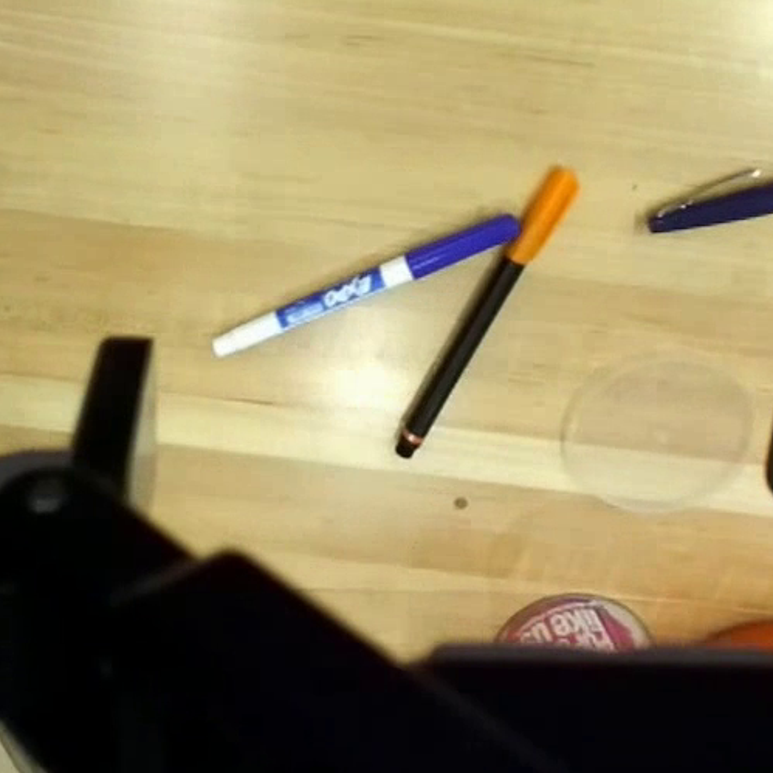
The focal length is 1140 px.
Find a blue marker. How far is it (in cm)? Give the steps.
Position in the image: (490, 233)
Opposite edges: (213, 346), (517, 222)
Apparent span = √((517 − 213)² + (346 − 222)²) = 328 px
True span ≈ 13.6 cm
Depth = focal length × true span ÷ apparent span = 1140 × 13.6 ÷ 328 = 47.3 cm
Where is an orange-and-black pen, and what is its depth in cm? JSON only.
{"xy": [559, 186], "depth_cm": 44.6}
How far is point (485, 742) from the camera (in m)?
0.073
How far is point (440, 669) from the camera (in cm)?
9.3
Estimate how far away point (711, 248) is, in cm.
46.0
